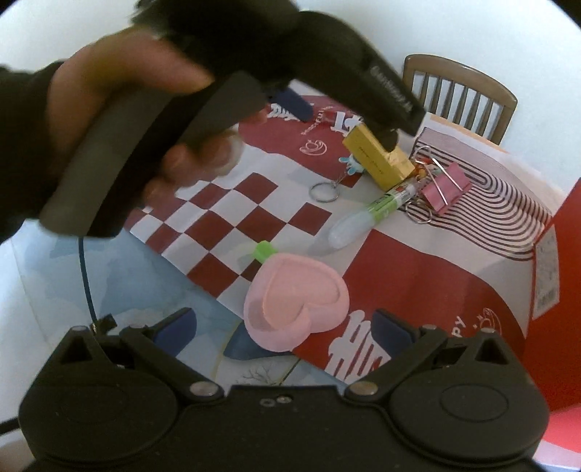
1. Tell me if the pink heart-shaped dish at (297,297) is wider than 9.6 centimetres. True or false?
False.
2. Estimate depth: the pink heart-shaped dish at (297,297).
Maybe 16.7 centimetres.
